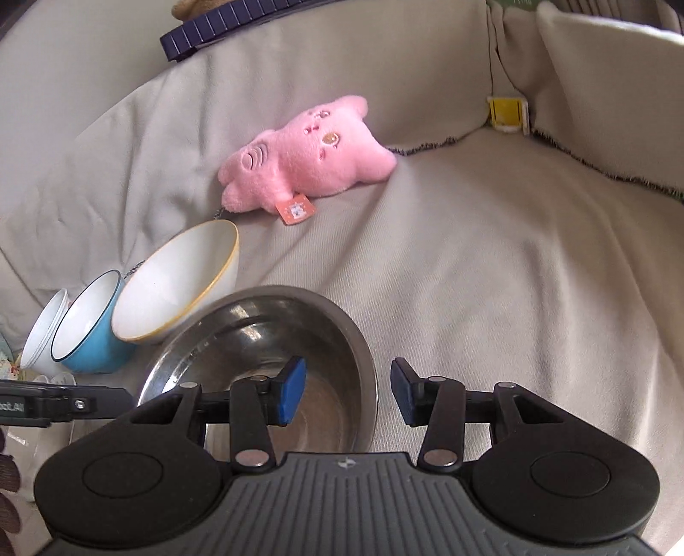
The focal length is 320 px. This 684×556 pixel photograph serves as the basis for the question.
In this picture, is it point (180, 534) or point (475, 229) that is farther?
point (475, 229)

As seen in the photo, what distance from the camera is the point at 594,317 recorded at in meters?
0.178

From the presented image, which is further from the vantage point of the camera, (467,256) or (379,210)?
(379,210)

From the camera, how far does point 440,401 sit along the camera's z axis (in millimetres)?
81

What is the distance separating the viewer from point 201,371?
7.44 inches

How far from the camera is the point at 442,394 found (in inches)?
3.39

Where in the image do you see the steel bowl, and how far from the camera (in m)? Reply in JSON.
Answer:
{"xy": [261, 342], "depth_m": 0.194}

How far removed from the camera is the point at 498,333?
7.87 inches

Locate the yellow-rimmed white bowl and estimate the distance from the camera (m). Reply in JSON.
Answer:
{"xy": [180, 282], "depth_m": 0.319}

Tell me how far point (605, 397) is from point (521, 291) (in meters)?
0.103

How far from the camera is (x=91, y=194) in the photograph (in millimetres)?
405

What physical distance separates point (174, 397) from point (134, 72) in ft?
2.622

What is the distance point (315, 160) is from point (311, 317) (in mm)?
270

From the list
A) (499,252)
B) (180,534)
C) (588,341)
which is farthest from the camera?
(499,252)

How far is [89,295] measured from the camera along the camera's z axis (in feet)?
1.093

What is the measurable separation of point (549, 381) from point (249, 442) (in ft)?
0.595

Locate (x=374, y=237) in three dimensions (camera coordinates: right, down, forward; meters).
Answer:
(0.025, -0.048, 0.290)

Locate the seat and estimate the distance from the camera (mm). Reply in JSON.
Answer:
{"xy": [492, 278], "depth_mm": 233}

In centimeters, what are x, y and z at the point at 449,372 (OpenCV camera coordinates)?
(6.6, 5.4, 19.3)

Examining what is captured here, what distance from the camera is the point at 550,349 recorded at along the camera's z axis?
0.177 metres

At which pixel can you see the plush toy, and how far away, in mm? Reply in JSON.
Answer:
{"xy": [308, 158], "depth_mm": 376}
